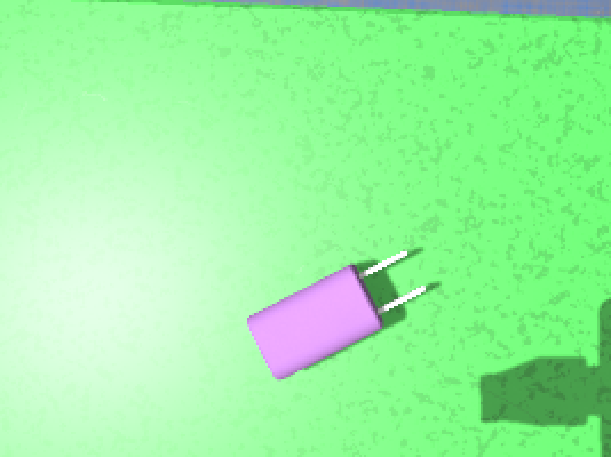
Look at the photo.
If I drew a straight line from the charger at <319, 321> to the spot at <271, 35>, how long would it be? A rough figure will do. Answer: about 10 centimeters
Depth reading at the charger at <319, 321>? A rough figure will do. Answer: about 30 centimeters
Depth estimate for the spot at <502, 21>, please. A rough figure will do. Answer: about 32 centimeters
How far from the spot at <596, 247> is the spot at <278, 145>? A rough figure will do. Answer: about 11 centimeters
Can you tell how far the spot at <314, 174> is from the camera? A rough figure will do. Answer: about 32 centimeters
Please compute the straight-line distance between the spot at <591, 234> and the spot at <502, 21>. A rough figure will do. Answer: about 8 centimeters
i need the depth for the spot at <271, 35>
A rough figure will do. Answer: about 33 centimeters
